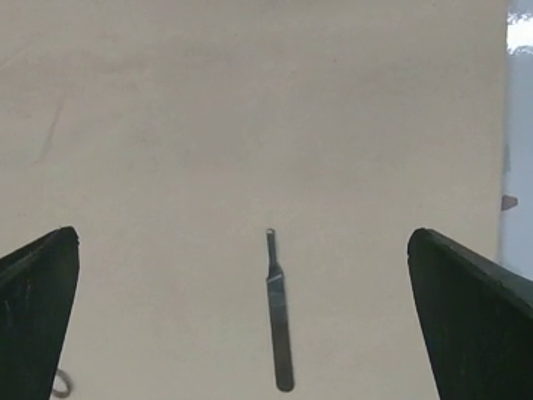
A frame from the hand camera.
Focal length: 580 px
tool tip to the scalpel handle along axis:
67mm
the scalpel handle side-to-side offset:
18mm to the right
